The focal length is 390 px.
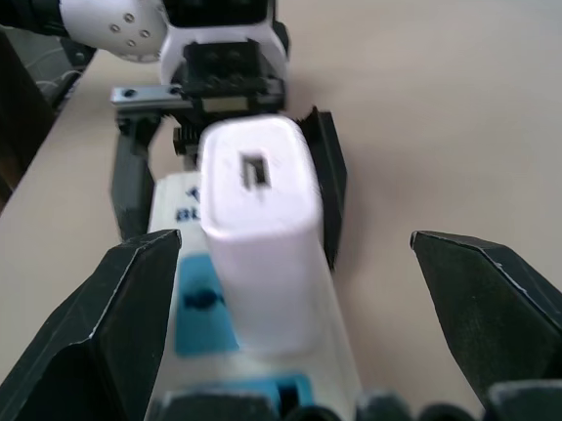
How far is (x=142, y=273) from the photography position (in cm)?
7.6

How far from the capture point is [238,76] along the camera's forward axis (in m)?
0.161

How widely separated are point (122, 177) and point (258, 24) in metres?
0.092

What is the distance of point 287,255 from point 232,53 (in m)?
0.123

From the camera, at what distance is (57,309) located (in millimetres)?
62

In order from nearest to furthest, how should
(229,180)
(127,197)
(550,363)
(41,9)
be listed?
1. (550,363)
2. (229,180)
3. (127,197)
4. (41,9)

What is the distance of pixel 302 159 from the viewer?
92 millimetres

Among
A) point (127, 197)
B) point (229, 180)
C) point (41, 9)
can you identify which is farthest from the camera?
point (41, 9)

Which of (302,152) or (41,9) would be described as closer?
(302,152)

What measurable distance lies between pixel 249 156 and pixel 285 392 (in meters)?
0.056

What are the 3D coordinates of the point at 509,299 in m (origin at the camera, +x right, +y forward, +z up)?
(0.040, 0.069, -0.016)

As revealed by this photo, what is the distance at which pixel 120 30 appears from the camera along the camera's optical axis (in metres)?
0.234

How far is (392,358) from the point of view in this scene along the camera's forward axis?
0.110 meters

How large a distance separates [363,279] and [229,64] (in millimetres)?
105

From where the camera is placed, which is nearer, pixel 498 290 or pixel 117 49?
pixel 498 290

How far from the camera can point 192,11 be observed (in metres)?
0.159

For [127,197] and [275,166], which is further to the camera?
[127,197]

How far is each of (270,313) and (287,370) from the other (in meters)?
0.017

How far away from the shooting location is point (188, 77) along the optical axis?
0.160 metres

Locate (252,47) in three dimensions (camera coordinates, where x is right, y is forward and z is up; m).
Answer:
(-0.013, 0.173, 0.074)

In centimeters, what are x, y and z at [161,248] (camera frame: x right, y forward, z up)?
(-2.8, 9.0, -0.9)

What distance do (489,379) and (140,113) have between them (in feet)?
0.494

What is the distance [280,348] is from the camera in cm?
9.3
